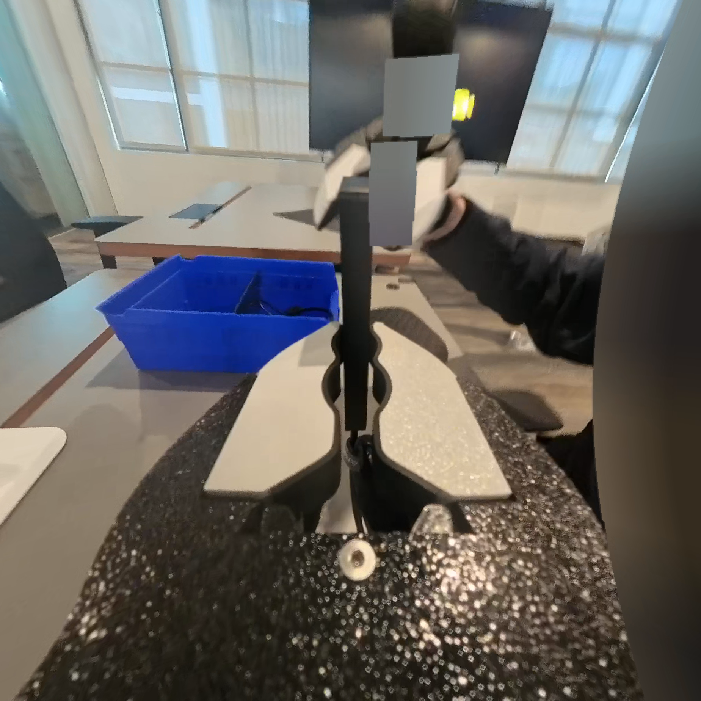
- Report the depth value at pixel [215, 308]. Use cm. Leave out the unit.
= 57.4
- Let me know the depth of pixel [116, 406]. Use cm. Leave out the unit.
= 38.1
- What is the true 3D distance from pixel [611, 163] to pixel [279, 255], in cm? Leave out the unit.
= 521.7
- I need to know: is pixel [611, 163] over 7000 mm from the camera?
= No
